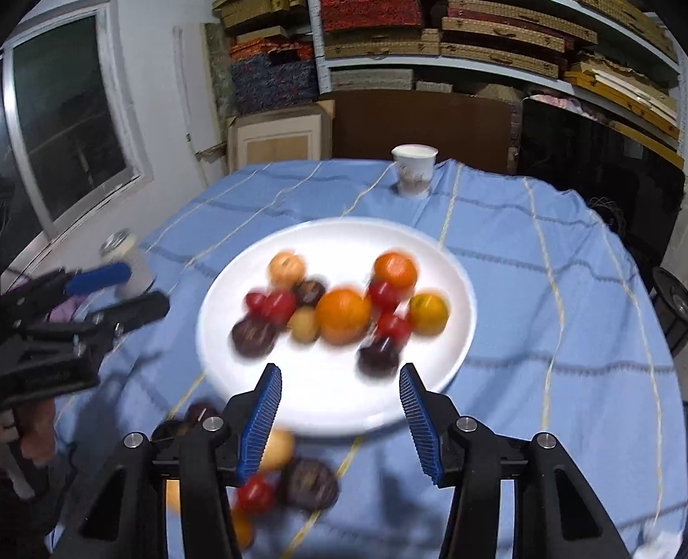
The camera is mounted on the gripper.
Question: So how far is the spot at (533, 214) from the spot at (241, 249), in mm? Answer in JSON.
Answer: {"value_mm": 484}

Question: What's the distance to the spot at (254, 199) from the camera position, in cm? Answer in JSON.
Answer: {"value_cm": 53}

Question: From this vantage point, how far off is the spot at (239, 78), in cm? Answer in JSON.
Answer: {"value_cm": 128}

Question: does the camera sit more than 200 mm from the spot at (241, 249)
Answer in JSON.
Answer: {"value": true}

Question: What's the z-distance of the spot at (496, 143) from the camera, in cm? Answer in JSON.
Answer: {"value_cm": 100}

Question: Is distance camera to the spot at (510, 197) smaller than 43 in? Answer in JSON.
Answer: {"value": true}

